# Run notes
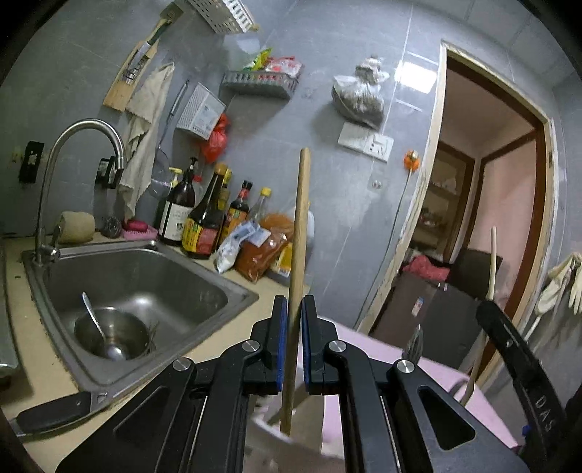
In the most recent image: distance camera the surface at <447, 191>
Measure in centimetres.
165
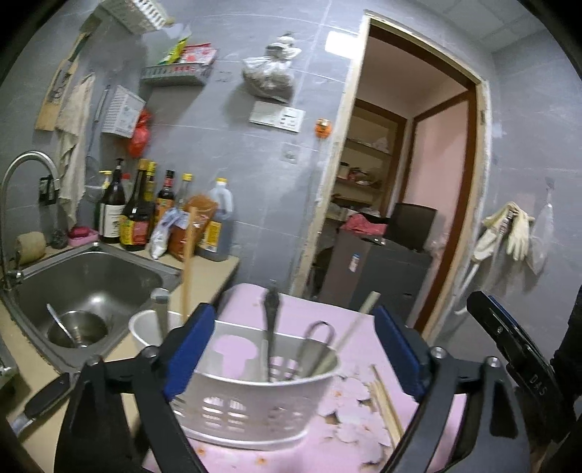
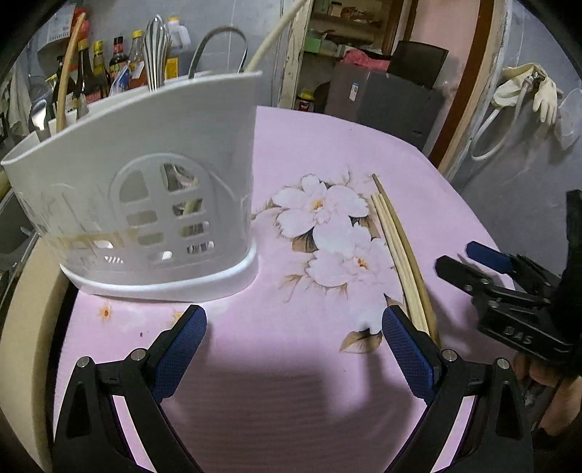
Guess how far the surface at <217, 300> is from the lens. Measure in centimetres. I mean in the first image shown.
48
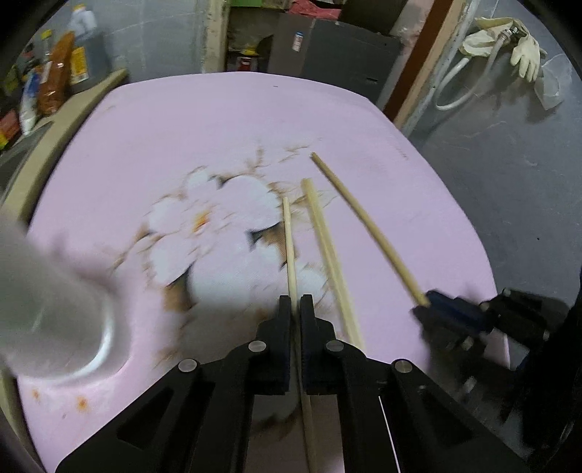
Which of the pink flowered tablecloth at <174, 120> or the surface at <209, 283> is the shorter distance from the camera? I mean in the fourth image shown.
surface at <209, 283>
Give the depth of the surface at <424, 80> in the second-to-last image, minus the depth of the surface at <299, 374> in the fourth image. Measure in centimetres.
69
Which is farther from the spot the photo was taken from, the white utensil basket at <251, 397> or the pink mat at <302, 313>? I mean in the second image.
pink mat
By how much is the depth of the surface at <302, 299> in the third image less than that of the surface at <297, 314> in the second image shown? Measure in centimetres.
33
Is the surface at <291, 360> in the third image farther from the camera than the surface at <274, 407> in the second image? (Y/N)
N.
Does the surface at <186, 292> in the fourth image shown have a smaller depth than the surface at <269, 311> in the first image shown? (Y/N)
Y.
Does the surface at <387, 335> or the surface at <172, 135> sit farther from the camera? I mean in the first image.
surface at <387, 335>
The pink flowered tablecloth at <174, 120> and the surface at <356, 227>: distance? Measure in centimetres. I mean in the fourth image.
21
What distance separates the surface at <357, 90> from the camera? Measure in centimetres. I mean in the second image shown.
171
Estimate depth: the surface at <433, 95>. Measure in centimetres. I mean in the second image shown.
130
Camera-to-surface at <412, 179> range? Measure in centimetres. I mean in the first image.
62
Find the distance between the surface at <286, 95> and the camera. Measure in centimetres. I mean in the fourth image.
25
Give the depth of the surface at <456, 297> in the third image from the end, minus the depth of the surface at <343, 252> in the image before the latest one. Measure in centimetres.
64
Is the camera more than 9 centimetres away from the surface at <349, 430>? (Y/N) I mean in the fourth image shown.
N.
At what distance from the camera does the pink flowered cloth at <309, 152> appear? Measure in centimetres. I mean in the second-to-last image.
28
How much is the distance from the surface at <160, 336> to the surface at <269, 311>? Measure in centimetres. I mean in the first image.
27
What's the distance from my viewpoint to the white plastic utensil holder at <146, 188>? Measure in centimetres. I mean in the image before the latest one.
7
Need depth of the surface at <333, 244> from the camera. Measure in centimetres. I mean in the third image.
18
